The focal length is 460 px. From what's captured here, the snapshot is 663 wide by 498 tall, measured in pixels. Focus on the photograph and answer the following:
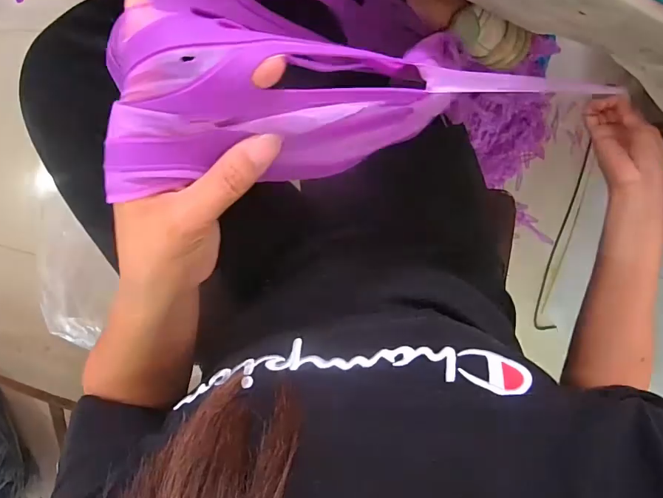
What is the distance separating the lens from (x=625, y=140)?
1.146 feet

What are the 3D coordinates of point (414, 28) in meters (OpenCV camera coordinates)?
(0.082, -0.212, 0.398)

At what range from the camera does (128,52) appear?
18.4 cm

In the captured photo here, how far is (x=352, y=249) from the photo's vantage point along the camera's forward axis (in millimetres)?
419

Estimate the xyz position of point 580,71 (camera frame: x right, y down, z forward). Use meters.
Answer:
(0.657, -0.462, 0.998)

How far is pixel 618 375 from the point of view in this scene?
1.152ft

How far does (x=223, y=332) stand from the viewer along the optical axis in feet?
1.12

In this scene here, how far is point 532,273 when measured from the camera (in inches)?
44.06

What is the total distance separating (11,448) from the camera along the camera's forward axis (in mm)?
1222

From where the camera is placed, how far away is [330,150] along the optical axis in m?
0.24

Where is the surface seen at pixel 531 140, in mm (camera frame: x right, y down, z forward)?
(468, -252, 970)

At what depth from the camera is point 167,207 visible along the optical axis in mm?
204
